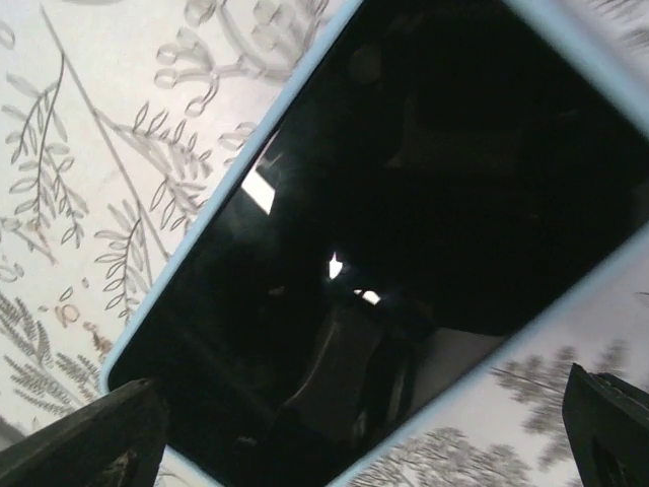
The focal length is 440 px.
(1) What's the distance from my viewpoint to pixel column 152, row 214? Measure in inches. Just the number.
Solution: 4.8
(2) What's the distance from my viewpoint to pixel column 19, row 100? Measure in inches. Just the number.
Solution: 4.7
(3) What's the distance from my viewpoint to pixel column 177, row 70? Measure in inches. Just the number.
Solution: 4.2
(4) What's the distance from my viewpoint to pixel column 418, row 260? Measure in inches. Just the number.
Solution: 4.2
(5) What's the distance from my viewpoint to pixel column 185, row 238? Measure in inches. Just the number.
Solution: 4.8
(6) What's the distance from my viewpoint to pixel column 500, row 193? Measure in inches. Just the number.
Solution: 3.7
(7) What's the distance to pixel column 44, row 242 from the camera position? Measure in inches. Just the number.
Solution: 5.4
(8) For the log: distance between pixel column 177, row 70 and pixel column 19, row 100? Measure in inches. Just the number.
Solution: 1.8
